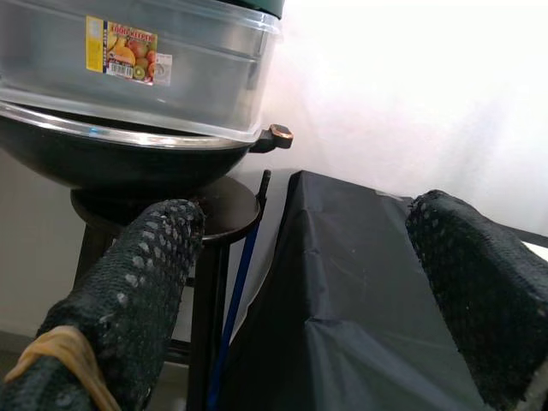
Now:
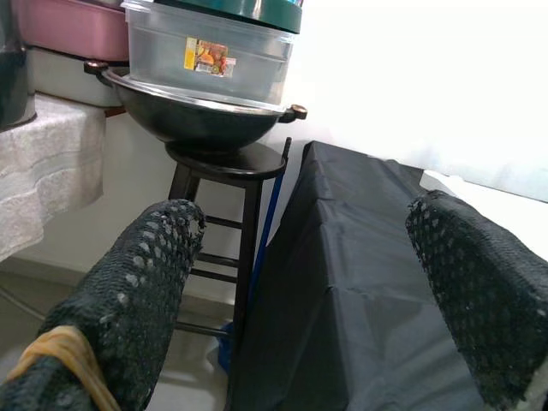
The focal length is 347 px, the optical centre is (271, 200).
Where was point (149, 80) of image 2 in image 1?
[32, 88]
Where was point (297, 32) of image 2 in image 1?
[277, 14]
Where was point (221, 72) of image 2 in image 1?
[149, 77]
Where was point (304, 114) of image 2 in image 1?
[288, 140]
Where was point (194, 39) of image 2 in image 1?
[99, 21]
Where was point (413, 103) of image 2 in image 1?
[439, 121]
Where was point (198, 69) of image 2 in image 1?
[110, 72]
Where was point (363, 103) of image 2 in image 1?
[370, 121]
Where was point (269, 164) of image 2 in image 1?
[238, 215]
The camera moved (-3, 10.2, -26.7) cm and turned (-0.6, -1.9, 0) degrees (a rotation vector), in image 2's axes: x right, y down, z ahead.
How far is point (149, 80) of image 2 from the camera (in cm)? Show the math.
In image 1: (32, 88)
Lens distortion: small
Corrected for the turn = (32, 88) rotated by (0.6, 1.9, 0) degrees = (48, 86)
Disparity in x = 48 - 149 = -101 px
Pixels from centre = 48 - 271 = -223 px
Depth = (focal length * move right - pixels from centre * move ahead) / disparity = (347 * (-3) - (-223) * (-26.7)) / (-101) = (-1041 - 5954.1) / (-101) = -6995.1 / (-101) = 69.3 cm
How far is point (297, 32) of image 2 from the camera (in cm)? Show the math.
In image 1: (277, 14)
Lens distortion: small
Corrected for the turn = (277, 14) rotated by (0.6, 1.9, 0) degrees = (289, 9)
Disparity in y = 9 - 32 = -23 px
Pixels from centre = 9 - 200 = -191 px
Depth = (focal length * move down - pixels from centre * move ahead) / disparity = (347 * 10.2 - (-191) * (-26.7)) / (-23) = (3539.4 - 5099.7) / (-23) = -1560.3 / (-23) = 67.8 cm
